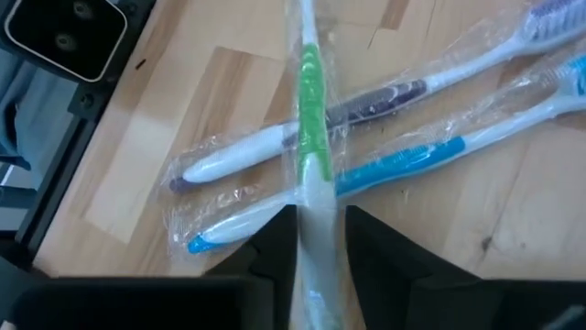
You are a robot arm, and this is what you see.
Q: Which of the green toothbrush at (x=318, y=202) or the handle at (x=416, y=159) would come nearer the other if slid rightward in the camera's view?
A: The green toothbrush.
Q: Where would you grab the handle at (x=416, y=159), its right or left side, to pull it in toward the middle of the image?
A: Left.
